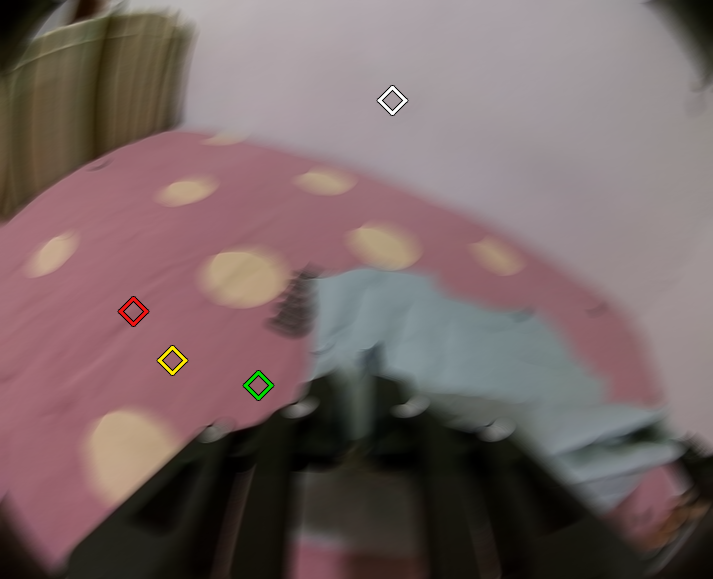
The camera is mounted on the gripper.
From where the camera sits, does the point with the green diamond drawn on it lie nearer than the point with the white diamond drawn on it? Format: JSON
{"value": true}

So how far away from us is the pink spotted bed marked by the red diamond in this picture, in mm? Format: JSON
{"value_mm": 238}

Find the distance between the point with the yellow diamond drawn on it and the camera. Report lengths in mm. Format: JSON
{"value_mm": 222}

